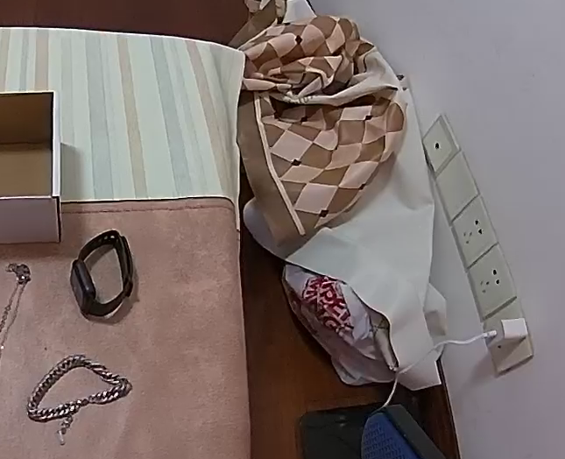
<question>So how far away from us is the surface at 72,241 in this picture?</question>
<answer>445 millimetres</answer>
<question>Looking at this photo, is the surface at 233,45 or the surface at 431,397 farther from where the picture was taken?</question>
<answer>The surface at 233,45</answer>
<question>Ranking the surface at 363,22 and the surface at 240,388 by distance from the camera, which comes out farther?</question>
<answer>The surface at 363,22</answer>
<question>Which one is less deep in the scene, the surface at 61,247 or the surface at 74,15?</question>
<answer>The surface at 61,247</answer>
